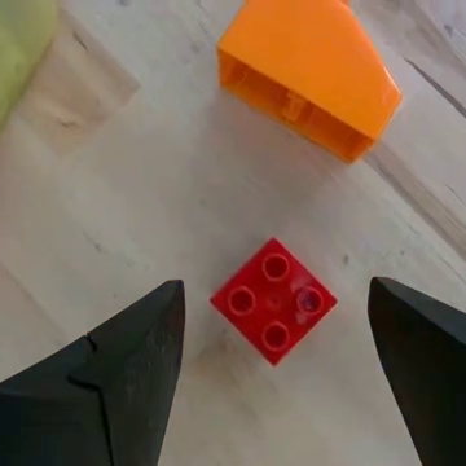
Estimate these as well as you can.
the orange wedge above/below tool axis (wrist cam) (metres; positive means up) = 0.056
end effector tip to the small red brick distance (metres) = 0.036
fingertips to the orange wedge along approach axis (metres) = 0.056
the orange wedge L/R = right
